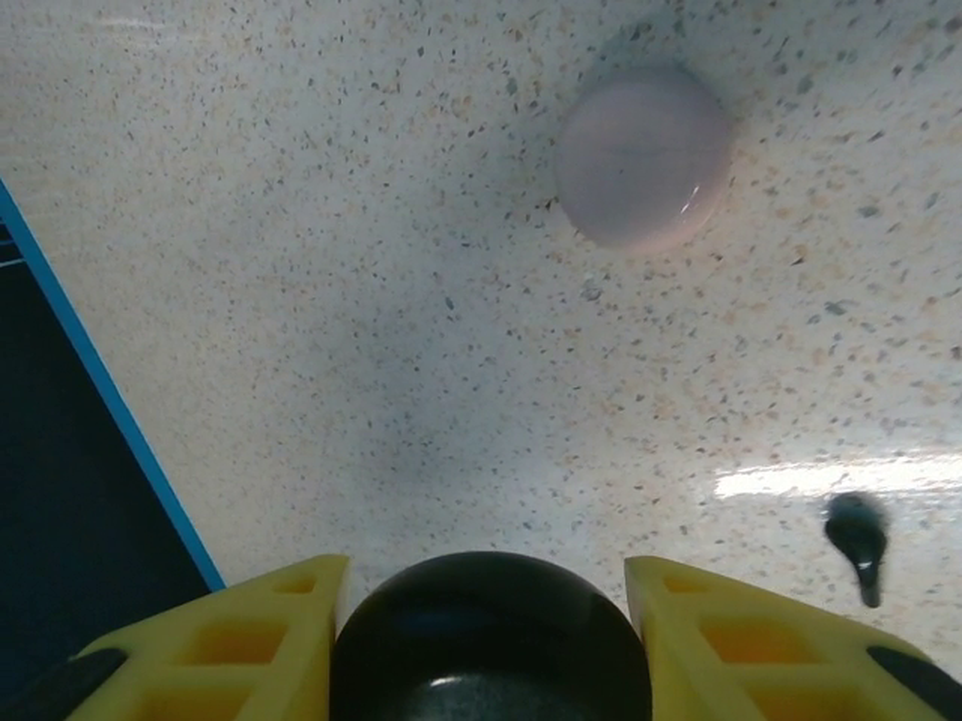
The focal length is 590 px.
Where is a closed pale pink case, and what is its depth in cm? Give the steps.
Position in the image: (645, 155)
Edge pixels: (643, 65), (643, 250)
Size in pixels = 250 - 65 = 185 px
Physical size ~ 4.8 cm
Distance from the camera = focal length * physical size / size in pixels = 590 * 4.8 / 185 = 15.3 cm
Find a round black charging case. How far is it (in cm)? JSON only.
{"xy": [489, 648], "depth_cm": 7.3}
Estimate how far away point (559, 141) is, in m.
0.169
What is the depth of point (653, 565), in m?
0.086
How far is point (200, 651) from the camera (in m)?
0.071
